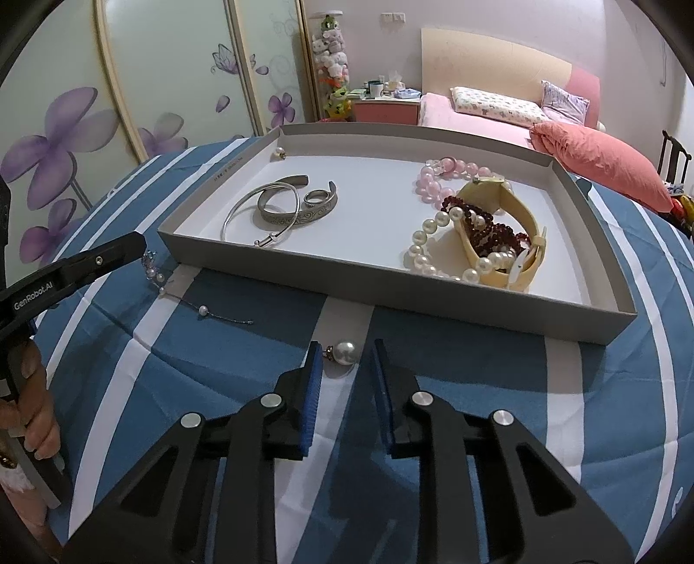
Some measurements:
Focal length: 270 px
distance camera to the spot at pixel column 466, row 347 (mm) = 124
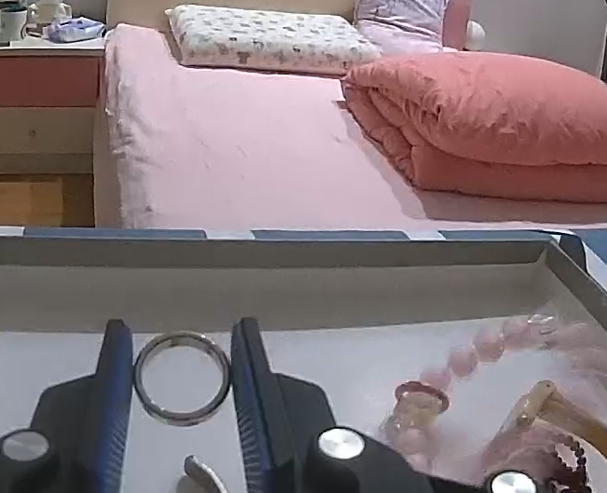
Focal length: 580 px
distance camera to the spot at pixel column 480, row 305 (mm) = 303
